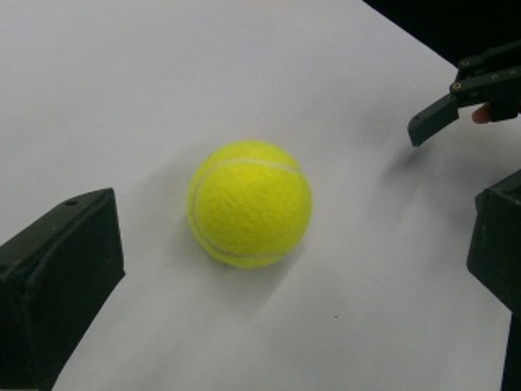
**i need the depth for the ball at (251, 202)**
Close to 160mm.

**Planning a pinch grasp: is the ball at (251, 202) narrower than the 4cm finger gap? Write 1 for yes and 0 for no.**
0

